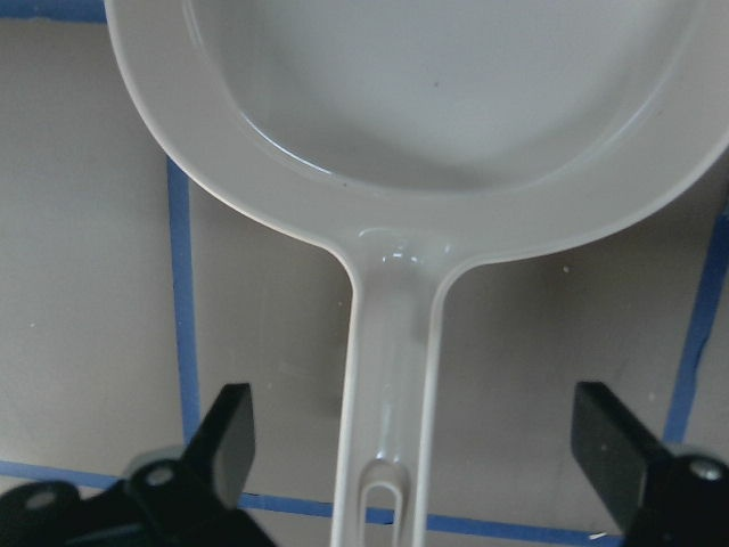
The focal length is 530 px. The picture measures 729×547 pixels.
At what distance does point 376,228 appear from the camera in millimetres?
209

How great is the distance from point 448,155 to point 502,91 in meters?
0.033

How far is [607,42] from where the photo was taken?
0.684 ft

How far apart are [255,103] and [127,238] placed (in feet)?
0.300

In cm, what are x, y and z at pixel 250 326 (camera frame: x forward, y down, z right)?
(25.9, 2.7, -6.0)

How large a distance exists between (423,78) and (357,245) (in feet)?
0.248

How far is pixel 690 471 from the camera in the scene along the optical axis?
0.324 ft

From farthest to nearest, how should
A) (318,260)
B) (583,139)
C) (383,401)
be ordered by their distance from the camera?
1. (318,260)
2. (583,139)
3. (383,401)

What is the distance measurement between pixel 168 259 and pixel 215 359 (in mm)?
55

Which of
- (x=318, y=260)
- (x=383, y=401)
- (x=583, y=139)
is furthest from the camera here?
(x=318, y=260)

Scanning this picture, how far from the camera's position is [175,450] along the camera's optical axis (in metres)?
0.282

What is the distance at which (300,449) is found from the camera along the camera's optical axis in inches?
10.86

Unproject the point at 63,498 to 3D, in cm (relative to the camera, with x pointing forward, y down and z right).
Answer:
(9.4, 4.0, -5.5)

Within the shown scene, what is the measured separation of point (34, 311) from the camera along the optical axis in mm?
268

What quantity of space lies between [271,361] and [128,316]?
7.5cm

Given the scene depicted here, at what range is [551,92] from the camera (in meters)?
0.215

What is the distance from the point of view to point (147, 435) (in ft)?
0.927

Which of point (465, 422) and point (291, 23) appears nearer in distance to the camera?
point (291, 23)

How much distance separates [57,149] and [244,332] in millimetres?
119

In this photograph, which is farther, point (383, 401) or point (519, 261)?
point (519, 261)

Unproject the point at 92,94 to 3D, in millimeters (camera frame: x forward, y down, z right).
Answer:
(235, -79, -124)

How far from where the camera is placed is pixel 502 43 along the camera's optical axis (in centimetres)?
21.2

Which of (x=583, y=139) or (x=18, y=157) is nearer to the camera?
(x=583, y=139)
